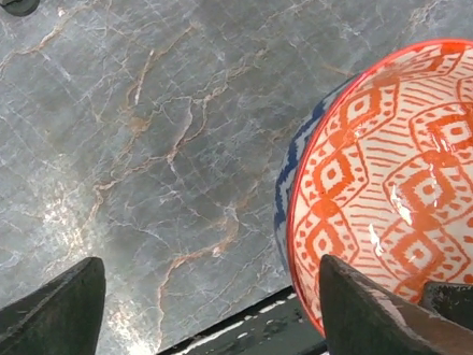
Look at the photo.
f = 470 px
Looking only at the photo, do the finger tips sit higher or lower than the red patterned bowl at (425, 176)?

Lower.

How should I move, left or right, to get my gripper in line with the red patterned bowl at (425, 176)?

Right.

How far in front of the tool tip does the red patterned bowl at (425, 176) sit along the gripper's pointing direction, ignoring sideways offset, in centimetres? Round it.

6 cm.

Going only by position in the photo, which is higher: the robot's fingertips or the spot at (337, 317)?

The robot's fingertips.

